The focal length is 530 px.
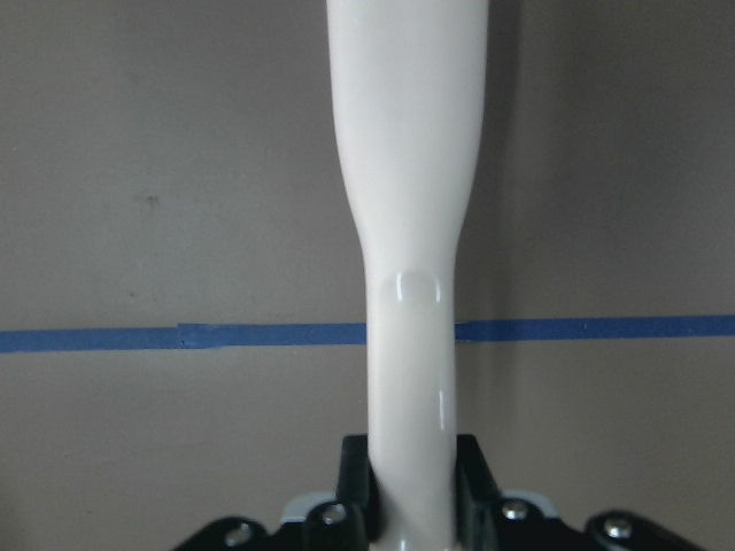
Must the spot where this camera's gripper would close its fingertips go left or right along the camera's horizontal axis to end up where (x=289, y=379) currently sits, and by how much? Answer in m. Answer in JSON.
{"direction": "left", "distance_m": 0.048}

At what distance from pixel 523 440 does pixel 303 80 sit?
0.183 meters

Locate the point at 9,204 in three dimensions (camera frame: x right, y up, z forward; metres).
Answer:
(-0.143, 0.026, 0.207)

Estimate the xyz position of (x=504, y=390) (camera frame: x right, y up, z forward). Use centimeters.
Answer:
(5.8, -5.3, 23.8)

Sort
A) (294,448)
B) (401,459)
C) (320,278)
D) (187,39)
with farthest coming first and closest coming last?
1. (294,448)
2. (320,278)
3. (187,39)
4. (401,459)

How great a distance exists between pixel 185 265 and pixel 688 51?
21.2 centimetres

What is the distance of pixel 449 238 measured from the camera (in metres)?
0.145

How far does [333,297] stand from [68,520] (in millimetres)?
168

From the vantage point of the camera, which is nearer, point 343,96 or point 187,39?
point 343,96

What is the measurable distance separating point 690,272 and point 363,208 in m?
0.160

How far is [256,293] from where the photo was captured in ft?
0.722

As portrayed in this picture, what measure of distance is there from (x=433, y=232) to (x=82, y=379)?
176 millimetres

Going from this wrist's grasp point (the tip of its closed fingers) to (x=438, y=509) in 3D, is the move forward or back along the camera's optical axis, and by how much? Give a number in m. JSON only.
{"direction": "back", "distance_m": 0.022}

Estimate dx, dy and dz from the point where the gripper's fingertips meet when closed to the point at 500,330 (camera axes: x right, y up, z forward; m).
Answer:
(0.043, 0.035, 0.069)

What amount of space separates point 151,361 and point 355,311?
0.297 feet

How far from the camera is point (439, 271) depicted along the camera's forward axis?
0.143 metres

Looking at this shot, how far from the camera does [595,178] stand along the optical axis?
212mm

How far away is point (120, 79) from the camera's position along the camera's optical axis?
19.5cm

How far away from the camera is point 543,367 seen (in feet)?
0.772

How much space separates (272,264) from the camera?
0.217 metres

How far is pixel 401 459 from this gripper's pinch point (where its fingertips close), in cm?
2.6

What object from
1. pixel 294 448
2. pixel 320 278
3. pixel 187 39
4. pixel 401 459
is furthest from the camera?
pixel 294 448

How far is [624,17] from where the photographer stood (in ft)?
0.641

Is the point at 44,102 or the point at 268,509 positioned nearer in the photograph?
the point at 44,102

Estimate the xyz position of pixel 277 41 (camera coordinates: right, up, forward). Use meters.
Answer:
(-0.035, 0.084, 0.193)

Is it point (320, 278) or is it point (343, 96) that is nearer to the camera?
point (343, 96)

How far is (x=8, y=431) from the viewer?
0.770 ft
